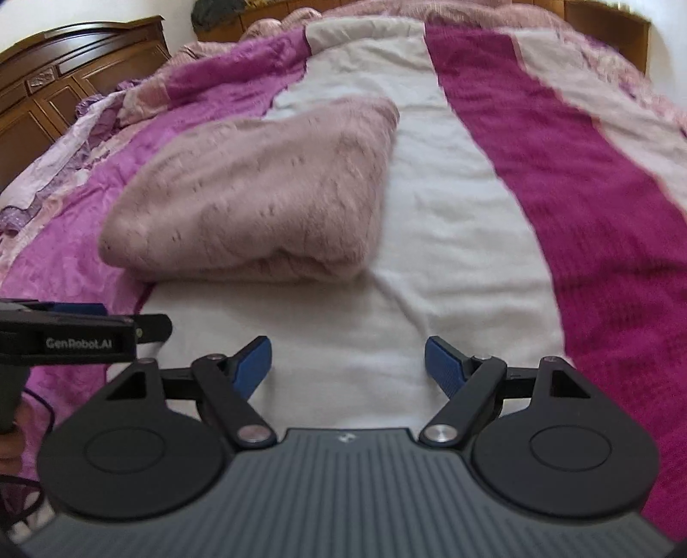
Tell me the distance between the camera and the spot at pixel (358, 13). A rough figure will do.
83cm
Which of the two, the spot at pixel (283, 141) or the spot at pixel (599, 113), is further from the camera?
The spot at pixel (599, 113)
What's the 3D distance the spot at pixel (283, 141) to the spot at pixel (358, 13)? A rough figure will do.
99cm
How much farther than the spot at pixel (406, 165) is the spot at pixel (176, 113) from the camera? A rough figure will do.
38cm
